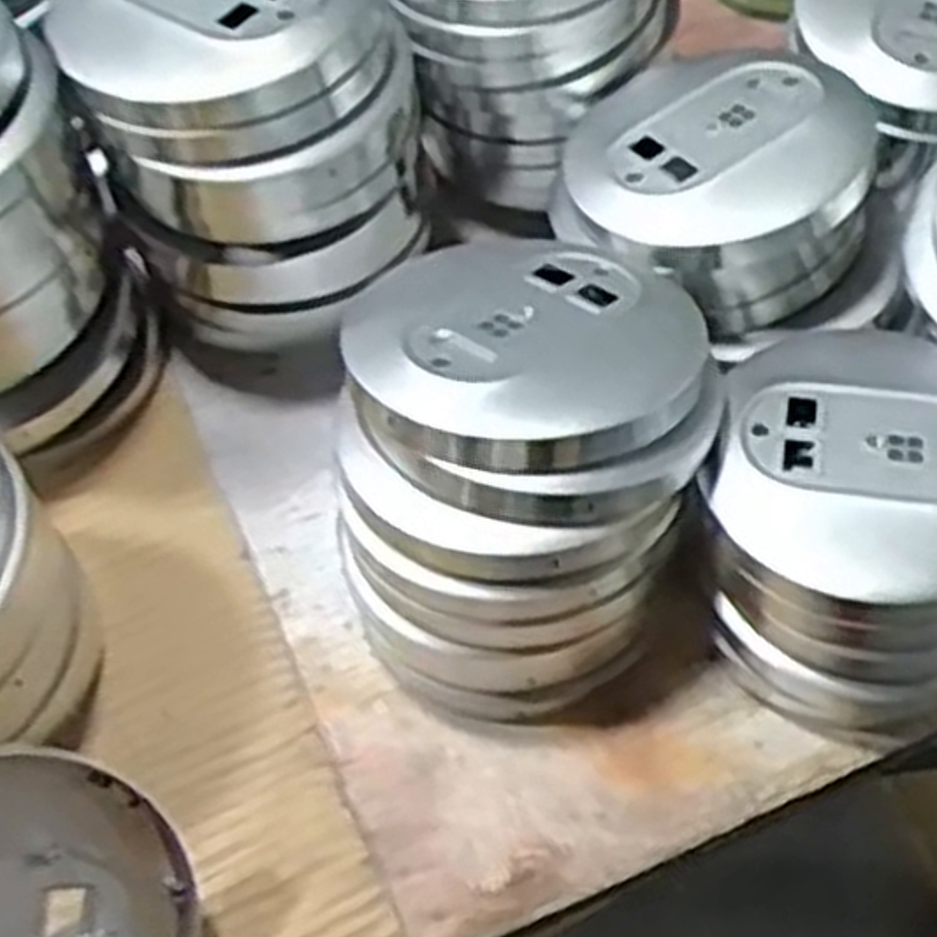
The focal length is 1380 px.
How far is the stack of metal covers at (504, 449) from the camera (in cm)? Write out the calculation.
Endpoints: (527, 241), (527, 722)
Real span ≈ 19.2 cm
Span in pixels = 722 − 241 = 481 px
Distance from the camera = focal length × real span / span in pixels = 1380 × 19.2 / 481 = 55.1 cm
